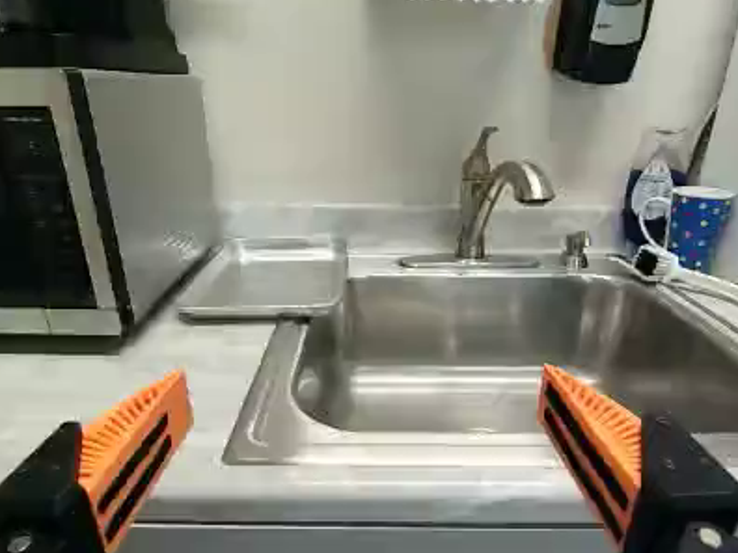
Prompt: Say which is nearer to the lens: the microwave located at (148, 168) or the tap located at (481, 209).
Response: microwave

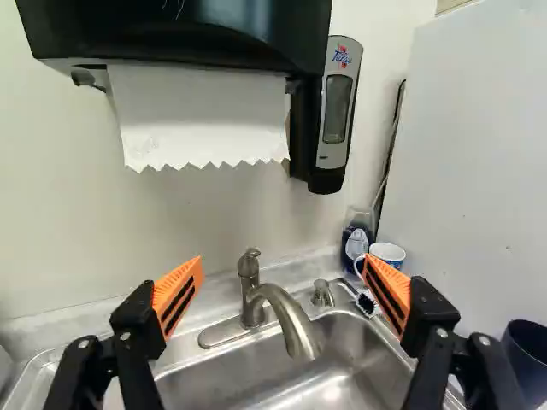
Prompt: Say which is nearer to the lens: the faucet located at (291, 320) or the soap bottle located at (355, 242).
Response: faucet

